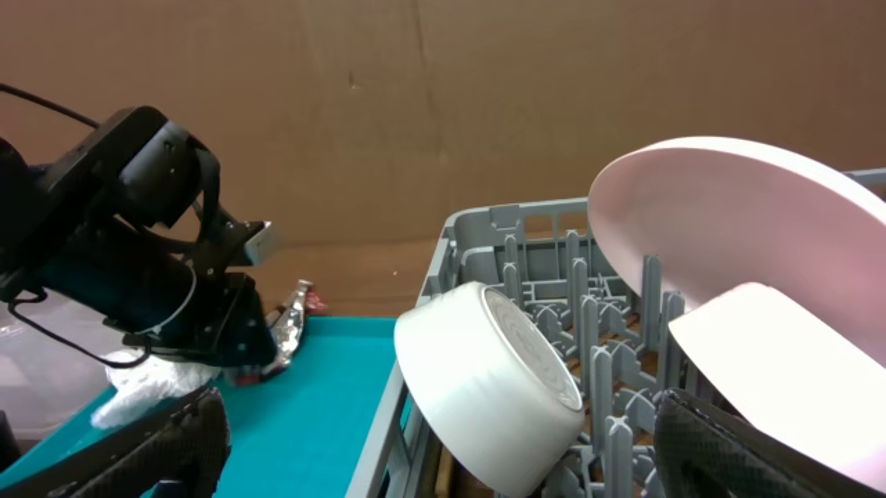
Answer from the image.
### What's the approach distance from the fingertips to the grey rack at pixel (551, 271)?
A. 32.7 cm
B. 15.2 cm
A

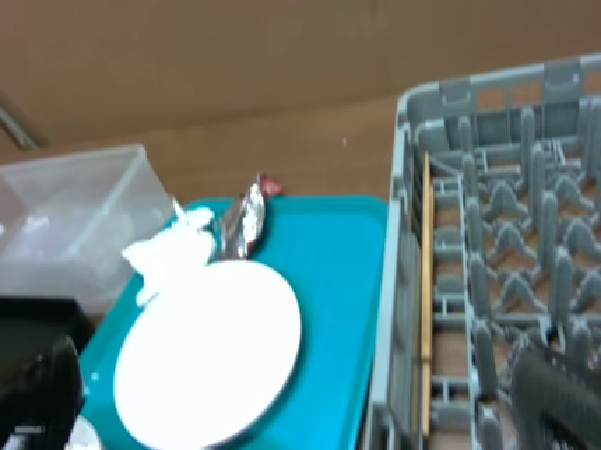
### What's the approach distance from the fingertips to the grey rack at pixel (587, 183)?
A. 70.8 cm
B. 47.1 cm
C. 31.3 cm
C

